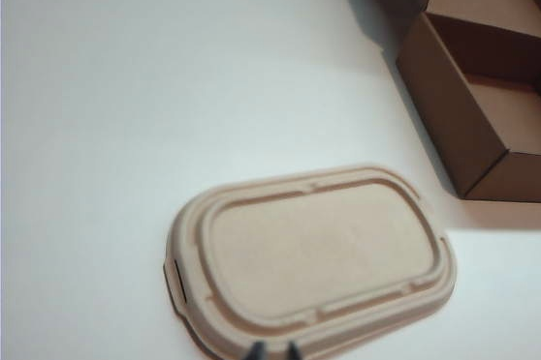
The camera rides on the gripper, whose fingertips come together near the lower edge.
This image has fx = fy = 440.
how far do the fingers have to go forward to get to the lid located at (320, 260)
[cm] roughly 14.9 cm
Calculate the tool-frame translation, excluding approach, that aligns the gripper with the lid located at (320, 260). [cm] right by 0.9 cm, then down by 9.5 cm
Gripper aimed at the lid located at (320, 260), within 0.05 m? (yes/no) no
